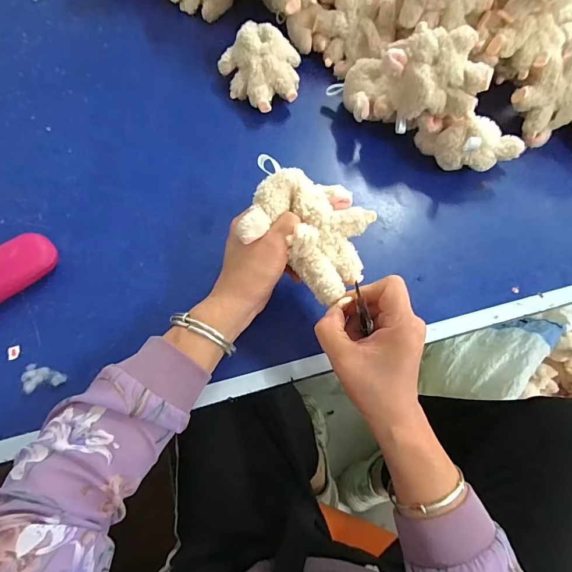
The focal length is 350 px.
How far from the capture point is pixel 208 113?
51.2 cm

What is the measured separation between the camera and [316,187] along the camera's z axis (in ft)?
1.137

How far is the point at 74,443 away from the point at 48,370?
11.0 cm

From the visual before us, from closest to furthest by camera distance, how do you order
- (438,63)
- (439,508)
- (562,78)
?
(439,508), (438,63), (562,78)

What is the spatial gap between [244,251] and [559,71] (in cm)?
49.1

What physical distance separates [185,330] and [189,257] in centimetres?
12.7

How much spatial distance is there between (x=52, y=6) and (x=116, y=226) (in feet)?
1.477

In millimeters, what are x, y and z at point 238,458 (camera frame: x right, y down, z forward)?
(-62, 226, 461)

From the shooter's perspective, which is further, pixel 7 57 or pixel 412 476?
pixel 7 57

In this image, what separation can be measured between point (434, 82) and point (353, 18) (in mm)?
193

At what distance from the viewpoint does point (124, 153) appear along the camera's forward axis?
1.544 ft

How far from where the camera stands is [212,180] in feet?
1.522

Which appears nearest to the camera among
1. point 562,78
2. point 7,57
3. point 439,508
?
point 439,508

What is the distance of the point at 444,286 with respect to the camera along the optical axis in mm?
420

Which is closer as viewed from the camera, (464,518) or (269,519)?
(464,518)

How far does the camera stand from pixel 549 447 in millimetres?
473

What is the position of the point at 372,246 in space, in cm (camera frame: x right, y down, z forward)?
(10.6, -4.8, 43.6)

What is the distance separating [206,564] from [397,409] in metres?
0.324

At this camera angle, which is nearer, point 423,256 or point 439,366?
point 423,256

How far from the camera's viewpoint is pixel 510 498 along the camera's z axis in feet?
1.602

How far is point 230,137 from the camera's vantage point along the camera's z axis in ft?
1.622

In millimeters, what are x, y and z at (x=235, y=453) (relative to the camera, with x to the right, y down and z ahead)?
(-66, 222, 464)

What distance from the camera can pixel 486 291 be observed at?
1.388 ft
